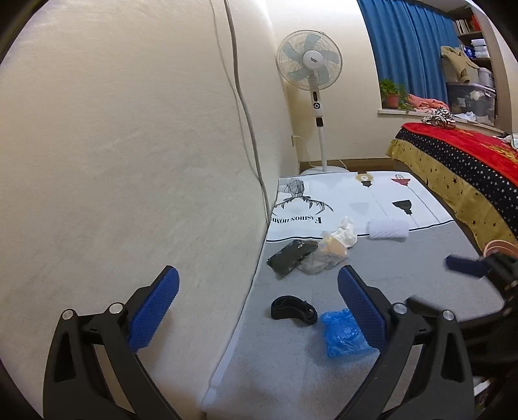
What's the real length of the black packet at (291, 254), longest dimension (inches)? 3.5
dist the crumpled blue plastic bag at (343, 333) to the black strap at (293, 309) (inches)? 3.1
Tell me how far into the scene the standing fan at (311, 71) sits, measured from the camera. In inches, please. 39.5
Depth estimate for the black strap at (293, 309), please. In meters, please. 0.246
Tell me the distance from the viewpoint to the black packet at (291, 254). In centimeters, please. 35.6
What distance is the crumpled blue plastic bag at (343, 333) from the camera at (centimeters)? 18.8
